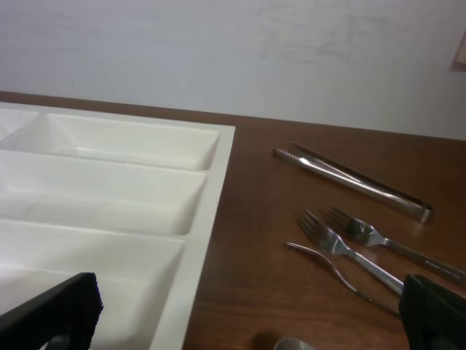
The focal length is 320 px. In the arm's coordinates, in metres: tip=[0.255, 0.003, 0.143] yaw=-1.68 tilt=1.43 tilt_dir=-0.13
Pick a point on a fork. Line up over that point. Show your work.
Fork: at (360, 232)
Spot straight below the gripper: below the picture
Gap right in the picture ≈ 0.139 m
Gap up in the picture ≈ 0.194 m
Picture right, in the arm's axes = (cos(yaw), sin(yaw)) = (cos(-1.68), sin(-1.68)) = (-0.109, -0.994)
Picture up, in the arm's axes = (-sin(yaw), cos(yaw)) = (0.994, -0.109)
Move = gap right × picture right + gap up × picture up = 0.139 × (-0.109, -0.994) + 0.194 × (0.994, -0.109) = (0.178, -0.159) m
Goal = tip + move = (0.255, 0.003) + (0.178, -0.159) = (0.433, -0.156) m
Distance to move = √(0.178² + (-0.159)²) = 0.239 m
Already lined up (within 0.02 m)? 0.239 ≥ 0.02, so no
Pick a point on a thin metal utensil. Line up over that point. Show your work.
Thin metal utensil: at (311, 252)
Spot straight below the gripper: below the picture
Gap right in the picture ≈ 0.081 m
Gap up in the picture ≈ 0.169 m
Picture right, in the arm's axes = (cos(yaw), sin(yaw)) = (cos(-1.68), sin(-1.68)) = (-0.109, -0.994)
Picture up, in the arm's axes = (-sin(yaw), cos(yaw)) = (0.994, -0.109)
Move = gap right × picture right + gap up × picture up = 0.081 × (-0.109, -0.994) + 0.169 × (0.994, -0.109) = (0.159, -0.099) m
Goal = tip + move = (0.255, 0.003) + (0.159, -0.099) = (0.414, -0.096) m
Distance to move = √(0.159² + (-0.099)²) = 0.187 m
Already lined up (within 0.02 m)? 0.187 ≥ 0.02, so no
